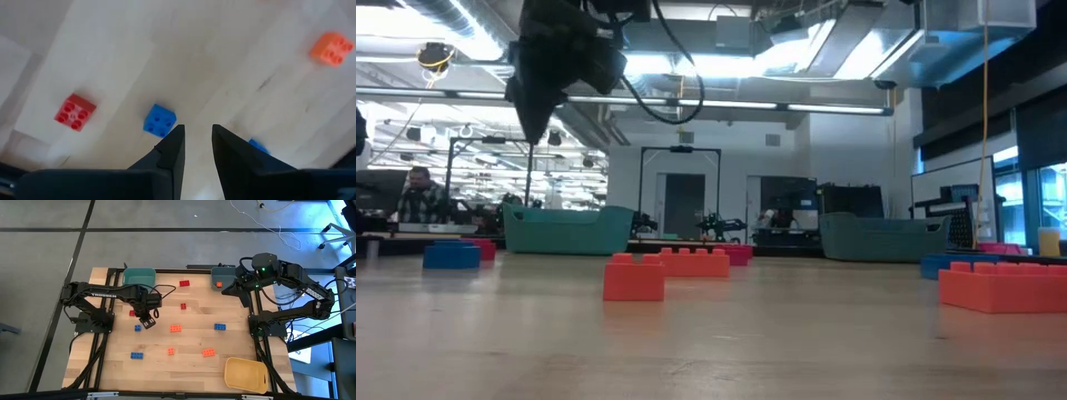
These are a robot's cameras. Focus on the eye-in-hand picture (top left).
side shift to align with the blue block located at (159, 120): 4 centimetres left
